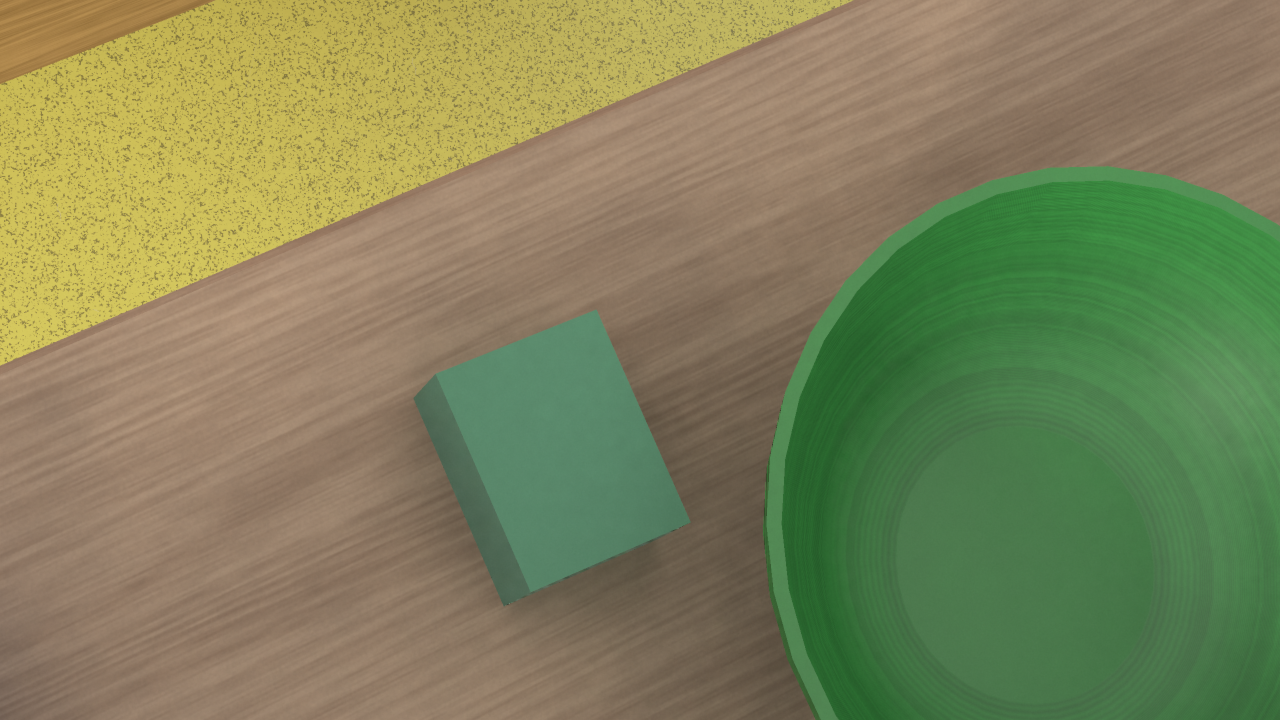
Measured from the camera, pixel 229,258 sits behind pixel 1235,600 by 0.876 m.
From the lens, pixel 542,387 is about 0.486 m away.
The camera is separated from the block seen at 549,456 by 0.483 m.
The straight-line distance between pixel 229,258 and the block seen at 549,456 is 0.953 m.
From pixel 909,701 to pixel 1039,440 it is 0.066 m.
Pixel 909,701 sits 0.511 m from the camera.
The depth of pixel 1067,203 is 0.503 m.
